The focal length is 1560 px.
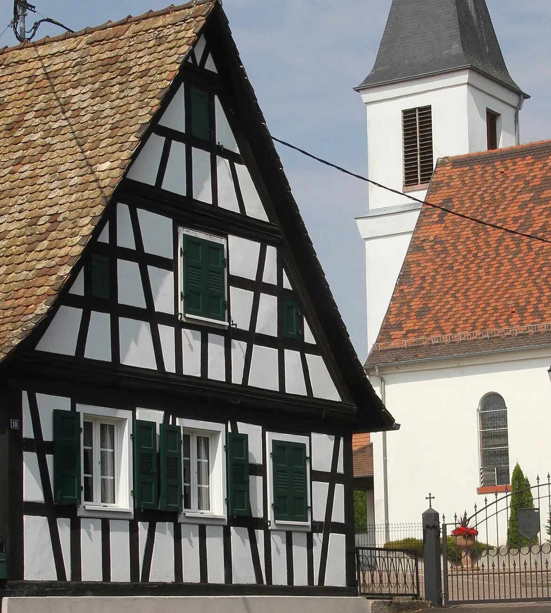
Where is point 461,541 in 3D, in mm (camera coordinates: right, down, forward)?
(4310, 5444, 36289)

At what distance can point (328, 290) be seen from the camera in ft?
77.0

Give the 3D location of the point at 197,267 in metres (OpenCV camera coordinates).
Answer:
(-1.04, -0.53, 21.02)

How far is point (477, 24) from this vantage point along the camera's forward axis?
187 feet

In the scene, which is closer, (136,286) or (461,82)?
(136,286)

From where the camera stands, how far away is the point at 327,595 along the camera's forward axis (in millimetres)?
22829

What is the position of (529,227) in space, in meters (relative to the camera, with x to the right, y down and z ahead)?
(6.72, -2.08, 41.16)

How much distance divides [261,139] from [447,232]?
69.1 feet

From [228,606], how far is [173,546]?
4.00 feet

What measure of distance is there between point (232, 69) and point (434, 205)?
2078cm

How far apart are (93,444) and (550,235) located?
2351cm

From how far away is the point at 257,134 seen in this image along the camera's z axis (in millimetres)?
22438

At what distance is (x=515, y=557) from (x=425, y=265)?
10.8 meters

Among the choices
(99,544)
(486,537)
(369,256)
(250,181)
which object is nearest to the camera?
(99,544)

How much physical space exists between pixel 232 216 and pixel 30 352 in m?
4.91

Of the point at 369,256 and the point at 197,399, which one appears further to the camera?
the point at 369,256

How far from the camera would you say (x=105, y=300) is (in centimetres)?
1943

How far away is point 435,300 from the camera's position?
41.0 m

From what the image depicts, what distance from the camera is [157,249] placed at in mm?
20388

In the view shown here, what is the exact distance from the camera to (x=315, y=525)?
2298 cm

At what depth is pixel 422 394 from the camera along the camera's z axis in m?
40.6

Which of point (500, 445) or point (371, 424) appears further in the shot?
point (500, 445)

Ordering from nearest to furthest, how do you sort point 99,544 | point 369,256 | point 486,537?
point 99,544 < point 486,537 < point 369,256
